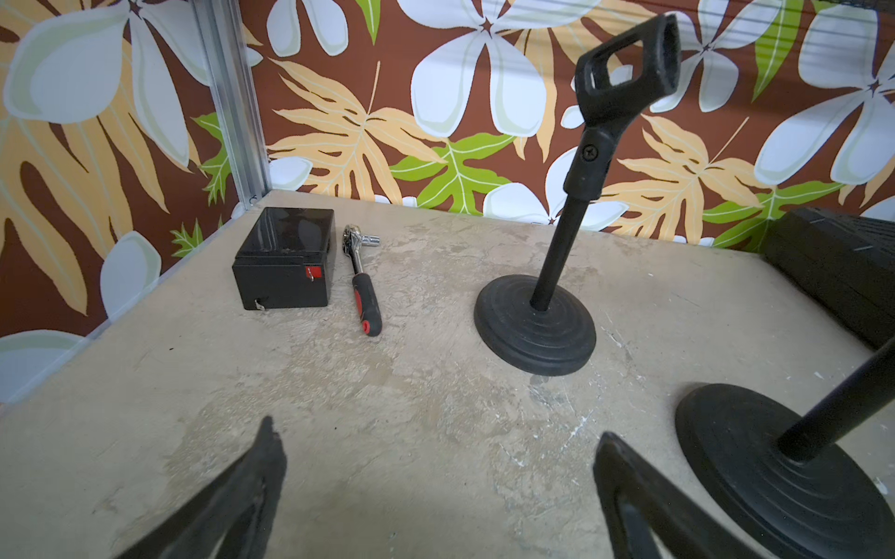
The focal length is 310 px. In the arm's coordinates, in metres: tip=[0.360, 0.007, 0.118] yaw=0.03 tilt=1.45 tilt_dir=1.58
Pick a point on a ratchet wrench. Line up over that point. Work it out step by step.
Ratchet wrench: pixel (362, 285)
Spot straight below the gripper: below the picture
Offset right in the picture ≈ -0.066 m
Offset up in the picture ≈ 0.186 m
Picture right, in the arm's axes = (cos(yaw), sin(yaw)) = (cos(0.03), sin(0.03)) = (1.000, 0.030)
Picture up, in the arm's axes = (-sin(yaw), cos(yaw)) = (-0.030, 1.000)
Move = offset right × picture right + offset up × picture up = -0.066 × (1.000, 0.030) + 0.186 × (-0.030, 1.000) = (-0.072, 0.184) m
New position = tip + move = (0.360, 0.007) + (-0.072, 0.184) = (0.288, 0.191) m
Distance to move = √((-0.072)² + 0.184²) = 0.198 m
Lined up before the move (within 0.02 m)? 0.198 ≥ 0.02, so no
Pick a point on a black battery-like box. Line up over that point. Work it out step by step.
Black battery-like box: pixel (285, 262)
Spot straight below the gripper: below the picture
Offset right in the picture ≈ -0.126 m
Offset up in the picture ≈ 0.172 m
Picture right, in the arm's axes = (cos(yaw), sin(yaw)) = (cos(0.03), sin(0.03)) = (1.000, 0.030)
Picture up, in the arm's axes = (-sin(yaw), cos(yaw)) = (-0.030, 1.000)
Move = offset right × picture right + offset up × picture up = -0.126 × (1.000, 0.030) + 0.172 × (-0.030, 1.000) = (-0.131, 0.168) m
New position = tip + move = (0.360, 0.007) + (-0.131, 0.168) = (0.229, 0.175) m
Distance to move = √((-0.131)² + 0.168²) = 0.213 m
Lined up before the move (within 0.02 m)? 0.213 ≥ 0.02, so no
